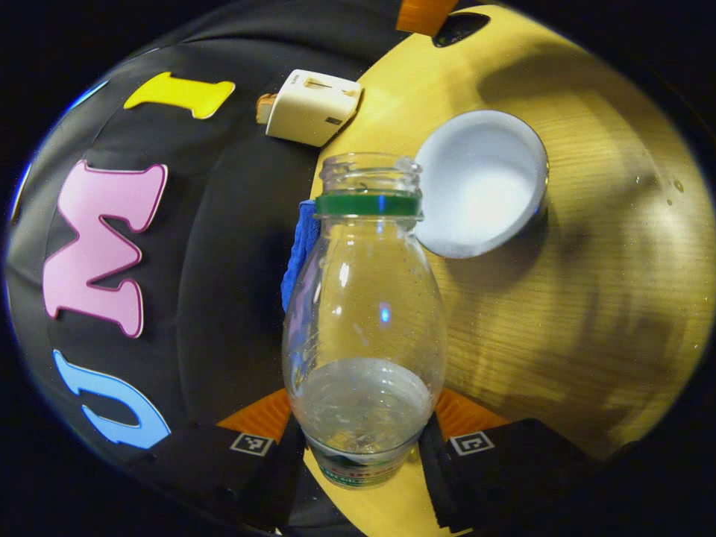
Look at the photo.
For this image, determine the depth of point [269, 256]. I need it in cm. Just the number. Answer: 50.0
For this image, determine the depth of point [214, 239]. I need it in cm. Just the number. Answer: 42.1
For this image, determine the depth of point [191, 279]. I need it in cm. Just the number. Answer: 39.1
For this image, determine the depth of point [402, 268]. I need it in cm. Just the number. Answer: 7.0
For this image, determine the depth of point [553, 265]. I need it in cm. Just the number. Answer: 9.8
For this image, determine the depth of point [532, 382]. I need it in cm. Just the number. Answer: 9.2
